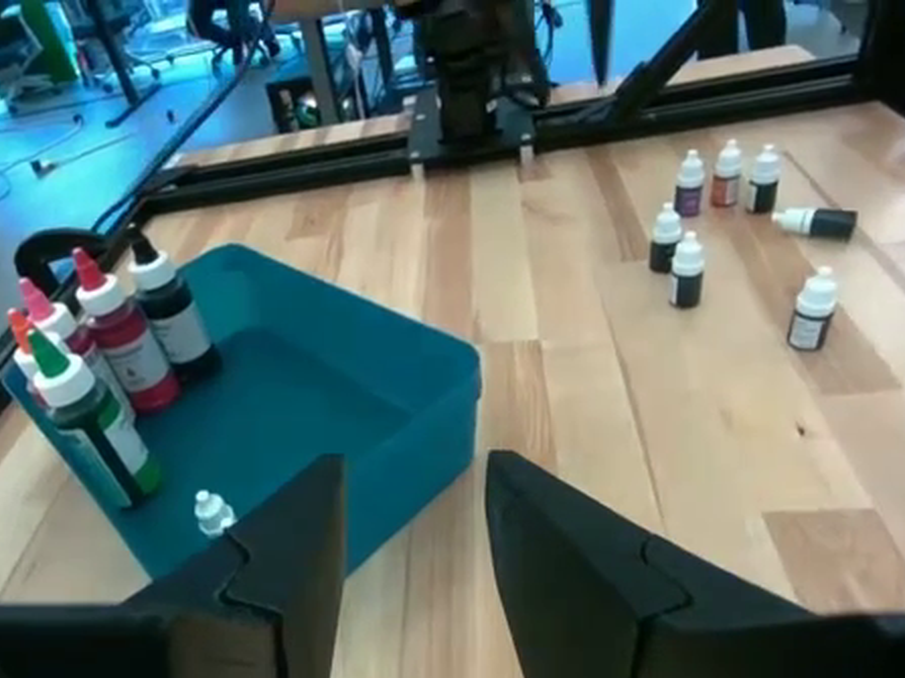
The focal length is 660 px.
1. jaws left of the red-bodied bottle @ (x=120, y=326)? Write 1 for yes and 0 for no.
0
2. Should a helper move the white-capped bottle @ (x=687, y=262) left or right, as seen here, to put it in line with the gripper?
left
